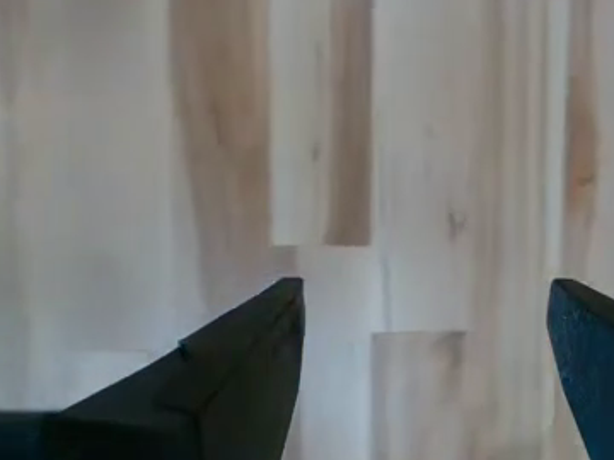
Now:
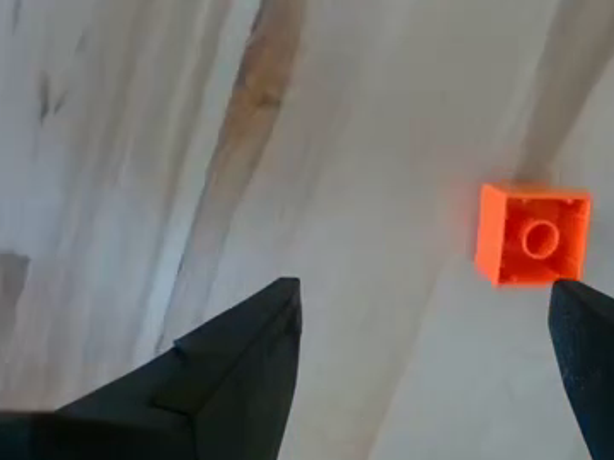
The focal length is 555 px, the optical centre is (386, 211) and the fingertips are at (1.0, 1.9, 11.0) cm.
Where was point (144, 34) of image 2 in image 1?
[501, 163]
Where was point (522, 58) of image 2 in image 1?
out of view
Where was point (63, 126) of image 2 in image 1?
[467, 240]
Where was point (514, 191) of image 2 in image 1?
out of view
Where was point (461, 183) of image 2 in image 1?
out of view
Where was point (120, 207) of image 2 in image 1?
[511, 281]
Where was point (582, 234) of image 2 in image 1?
out of view
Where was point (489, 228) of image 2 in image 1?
out of view
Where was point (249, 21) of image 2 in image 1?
[562, 128]
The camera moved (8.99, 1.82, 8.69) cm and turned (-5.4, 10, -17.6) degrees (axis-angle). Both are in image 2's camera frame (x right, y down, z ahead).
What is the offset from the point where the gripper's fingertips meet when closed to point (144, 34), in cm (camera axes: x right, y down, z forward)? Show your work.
In image 1: (501, 163)
Lens distortion: small
Without the rotation = (501, 163) rotated by (5.4, -10, 17.6) degrees = (421, 134)
Shift in x = 421 - 144 = 277 px
Pixels from centre = 421 - 386 = 35 px
Depth = (focal length * move right - pixels from centre * move ahead) / shift = (555 * 8.99 - 35 * 8.69) / 277 = (4989.45 - 304.15) / 277 = 4685.3 / 277 = 16.9 cm
Right of the camera = (x - centre x) * depth / focal length = (144 - 386) * 16.9 / 555 = -7.4 cm
Down from the camera = (y - centre y) * depth / focal length = (34 - 211) * 16.9 / 555 = -5.4 cm
From the fingertips = (right, down, depth) - fingertips = (-7.4, -5.4, 16.9) - (1.0, 1.9, 11.0) = (-8.4, -7.3, 5.9) cm
Would the fingertips close on that exact spot? no
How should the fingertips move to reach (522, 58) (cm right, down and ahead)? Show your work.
In image 1: out of view, so can't triangulate
Depth: about 19.2 cm
Right of the camera = (x - centre x) * depth / focal length = (522 - 386) * 19.2 / 555 = 4.7 cm
Down from the camera = (y - centre y) * depth / focal length = (58 - 211) * 19.2 / 555 = -5.3 cm
From the fingertips = (right, down, depth) - fingertips = (4.7, -5.3, 19.2) - (1.0, 1.9, 11.0) = (3.7, -7.2, 8.2) cm
Would the fingertips close on that exact spot? no
